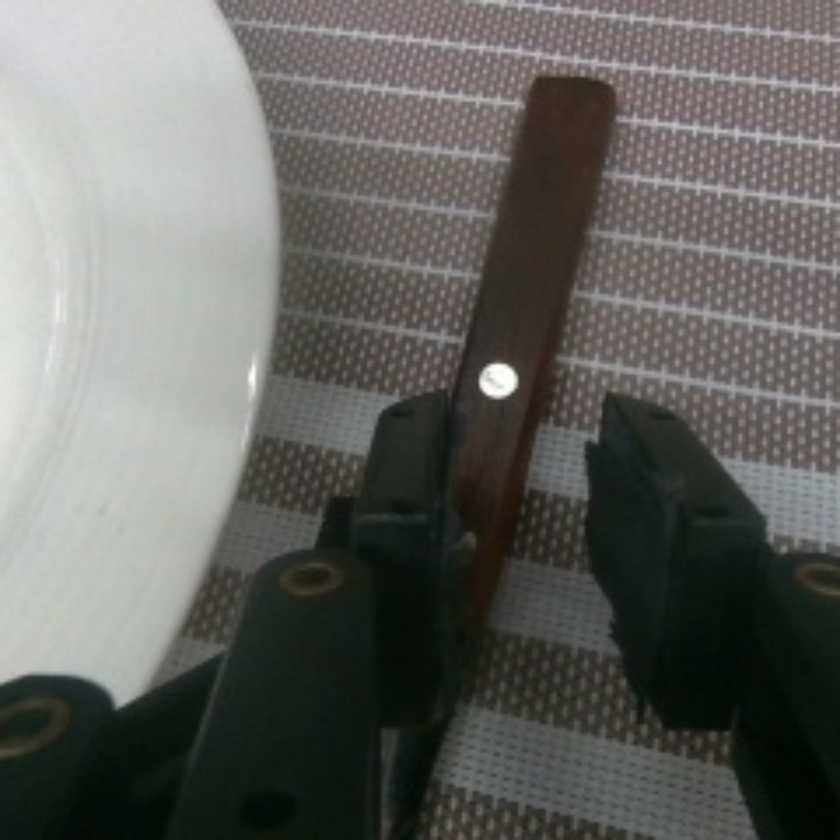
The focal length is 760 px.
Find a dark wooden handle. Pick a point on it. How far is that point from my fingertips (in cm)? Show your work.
Where the fingertips would meet: pixel (507, 464), depth: about 11.2 cm
Dark wooden handle: pixel (547, 197), depth: about 13.0 cm
Ahead = object depth - fingertip depth = 13.0 - 11.2 = 1.8 cm
Right of the fingertips: about 0.8 cm
Down from the fingertips: about -4.4 cm
Straight-line distance = sqrt(ahead^2 + right^2 + down^2) = sqrt(1.8^2 + 0.8^2 + (-4.4)^2) = 4.8 cm
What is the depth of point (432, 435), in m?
0.088
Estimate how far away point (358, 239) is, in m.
0.140
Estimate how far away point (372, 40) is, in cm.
15.6
